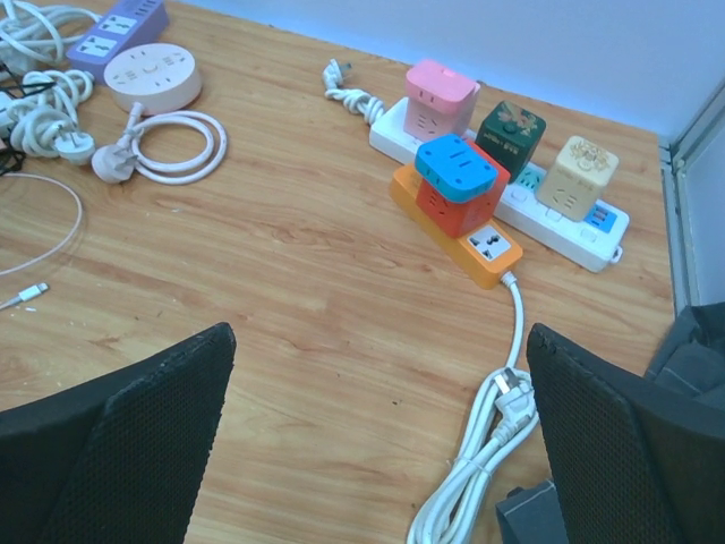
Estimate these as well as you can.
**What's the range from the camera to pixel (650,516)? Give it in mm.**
Estimated at 73 millimeters.

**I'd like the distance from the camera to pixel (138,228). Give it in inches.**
Close to 19.4 inches.

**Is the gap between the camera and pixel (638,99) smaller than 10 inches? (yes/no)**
no

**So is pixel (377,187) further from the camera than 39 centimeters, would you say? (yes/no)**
yes

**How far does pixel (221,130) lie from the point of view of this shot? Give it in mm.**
566 millimeters.

